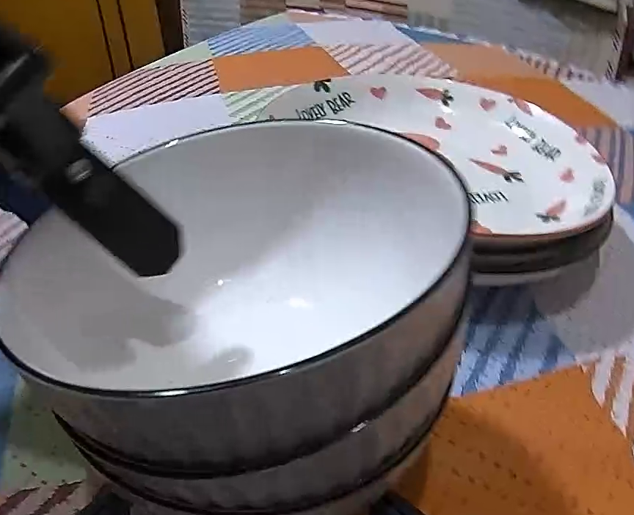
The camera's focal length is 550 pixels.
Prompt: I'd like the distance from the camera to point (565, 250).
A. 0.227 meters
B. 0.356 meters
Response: A.

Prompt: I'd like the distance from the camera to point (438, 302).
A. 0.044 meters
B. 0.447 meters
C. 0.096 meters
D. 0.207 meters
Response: C.

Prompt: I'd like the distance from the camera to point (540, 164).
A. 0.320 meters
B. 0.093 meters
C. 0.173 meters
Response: A.

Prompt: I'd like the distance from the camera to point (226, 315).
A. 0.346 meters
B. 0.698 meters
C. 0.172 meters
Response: C.

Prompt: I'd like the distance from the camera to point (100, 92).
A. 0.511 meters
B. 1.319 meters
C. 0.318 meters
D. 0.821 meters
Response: A.

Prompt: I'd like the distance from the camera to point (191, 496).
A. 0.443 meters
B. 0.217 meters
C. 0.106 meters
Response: C.

